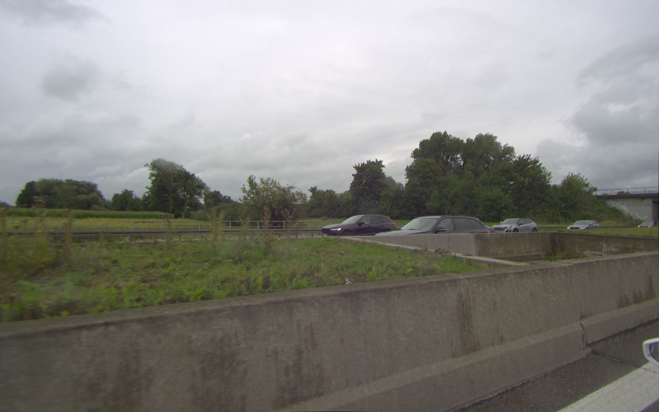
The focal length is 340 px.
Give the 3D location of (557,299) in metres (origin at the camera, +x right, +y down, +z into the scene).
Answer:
(2.41, 0.94, 3.62)

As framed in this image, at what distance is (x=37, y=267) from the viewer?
298cm

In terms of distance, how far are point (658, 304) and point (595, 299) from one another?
1809 millimetres

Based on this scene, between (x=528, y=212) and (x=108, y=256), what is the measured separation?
78182 mm

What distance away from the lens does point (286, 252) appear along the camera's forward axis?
435 cm

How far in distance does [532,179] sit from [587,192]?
11.6 meters

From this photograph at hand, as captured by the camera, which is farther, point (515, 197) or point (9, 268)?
point (515, 197)

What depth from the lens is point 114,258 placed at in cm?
373

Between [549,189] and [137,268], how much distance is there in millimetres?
82334

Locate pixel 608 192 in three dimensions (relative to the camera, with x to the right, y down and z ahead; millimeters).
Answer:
(56041, -3123, 68516)

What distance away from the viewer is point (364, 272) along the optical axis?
3.19 metres

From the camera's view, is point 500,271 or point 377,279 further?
point 500,271

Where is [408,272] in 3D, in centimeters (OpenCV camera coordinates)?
(71, 57, 315)

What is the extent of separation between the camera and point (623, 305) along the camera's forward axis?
433 centimetres

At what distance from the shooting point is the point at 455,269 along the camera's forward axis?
3371mm

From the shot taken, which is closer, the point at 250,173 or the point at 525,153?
the point at 250,173

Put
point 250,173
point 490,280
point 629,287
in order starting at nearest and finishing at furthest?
point 490,280
point 629,287
point 250,173

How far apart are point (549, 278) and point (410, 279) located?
1756mm

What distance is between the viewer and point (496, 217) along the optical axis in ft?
241

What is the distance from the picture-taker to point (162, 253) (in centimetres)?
385

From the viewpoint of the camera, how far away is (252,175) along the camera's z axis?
50108mm

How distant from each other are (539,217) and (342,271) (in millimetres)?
76274

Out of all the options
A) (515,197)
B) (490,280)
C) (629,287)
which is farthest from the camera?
(515,197)
